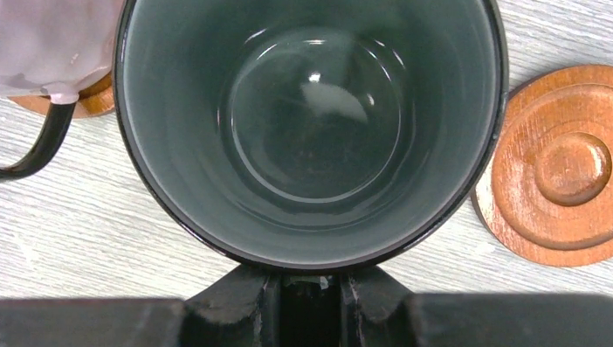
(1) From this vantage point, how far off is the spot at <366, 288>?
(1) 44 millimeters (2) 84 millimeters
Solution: (2)
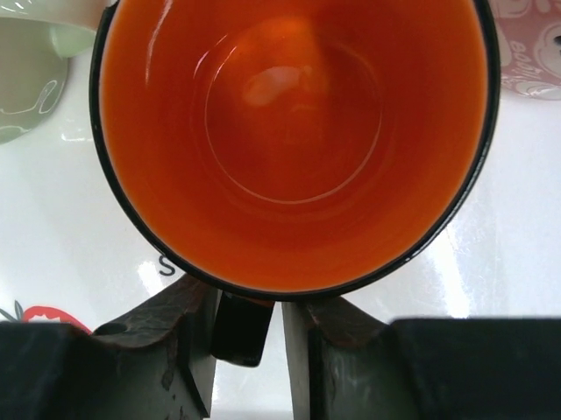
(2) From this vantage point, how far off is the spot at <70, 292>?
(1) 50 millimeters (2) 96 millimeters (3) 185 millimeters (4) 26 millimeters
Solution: (3)
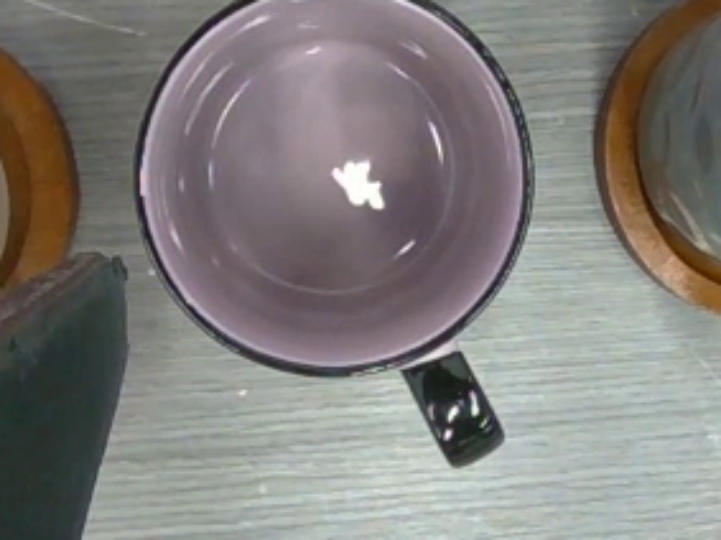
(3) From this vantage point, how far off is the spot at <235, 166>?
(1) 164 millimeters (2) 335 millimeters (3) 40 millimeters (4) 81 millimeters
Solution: (2)
